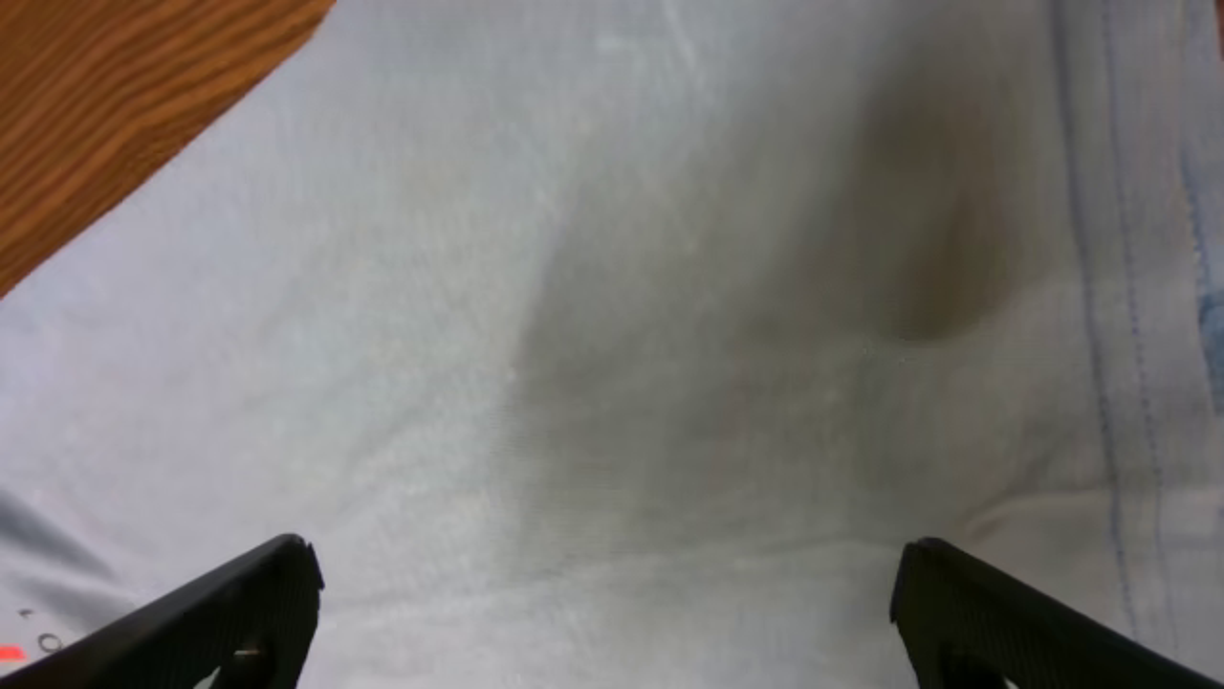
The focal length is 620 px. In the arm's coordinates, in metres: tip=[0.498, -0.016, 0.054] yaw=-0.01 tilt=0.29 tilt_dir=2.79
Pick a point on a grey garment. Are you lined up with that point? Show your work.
Grey garment: at (626, 305)
Where the gripper would land: (673, 412)
Gap right in the image ≈ -0.012 m
Gap up in the image ≈ 0.026 m
Image right, in the arm's axes = (cos(yaw), sin(yaw)) = (cos(-0.01), sin(-0.01)) = (1.000, -0.010)
Image up, in the arm's axes = (-sin(yaw), cos(yaw)) = (0.010, 1.000)
Move = gap right · image right + gap up · image up = -0.012 · (1.000, -0.010) + 0.026 · (0.010, 1.000) = (-0.012, 0.026) m
Target = tip + move = (0.498, -0.016) + (-0.012, 0.026) = (0.486, 0.010) m
Distance to move = √((-0.012)² + 0.026²) = 0.029 m
Lined up (within 0.02 m)? 0.029 ≥ 0.02, so no
